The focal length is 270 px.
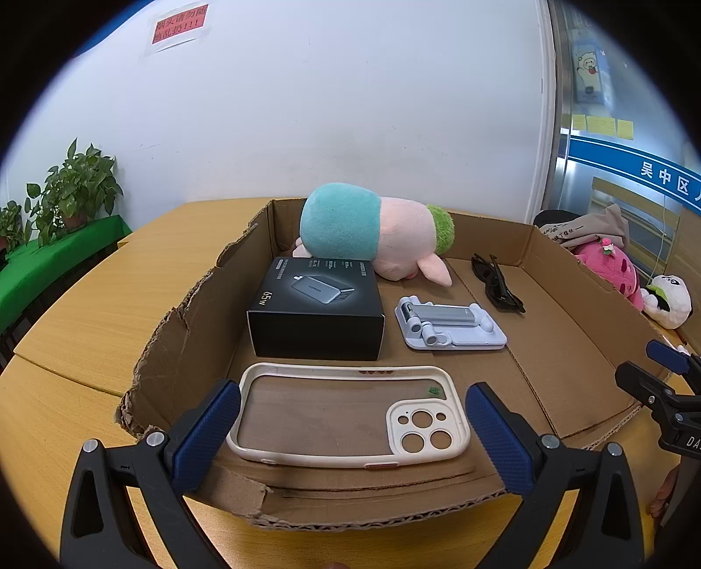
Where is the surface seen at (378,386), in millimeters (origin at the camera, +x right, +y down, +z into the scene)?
(19, 62, 186)

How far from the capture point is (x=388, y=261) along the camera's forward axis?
30.2 cm

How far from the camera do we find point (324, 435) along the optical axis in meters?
0.151

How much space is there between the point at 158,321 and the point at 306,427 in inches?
8.12

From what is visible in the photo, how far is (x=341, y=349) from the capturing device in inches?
7.93

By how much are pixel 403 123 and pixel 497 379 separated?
803mm

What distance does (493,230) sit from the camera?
0.385 metres

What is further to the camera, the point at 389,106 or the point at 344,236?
the point at 389,106

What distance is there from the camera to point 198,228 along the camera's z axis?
0.501 metres

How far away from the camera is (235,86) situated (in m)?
0.576

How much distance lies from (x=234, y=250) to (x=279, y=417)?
0.136 metres

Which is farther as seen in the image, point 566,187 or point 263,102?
point 566,187

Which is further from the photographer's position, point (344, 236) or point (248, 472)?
point (344, 236)

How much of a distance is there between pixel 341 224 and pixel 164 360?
0.723 feet

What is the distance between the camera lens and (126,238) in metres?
0.455

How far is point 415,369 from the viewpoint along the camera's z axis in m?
0.193

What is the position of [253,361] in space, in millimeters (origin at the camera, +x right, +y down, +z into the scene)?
(-79, 48, 197)
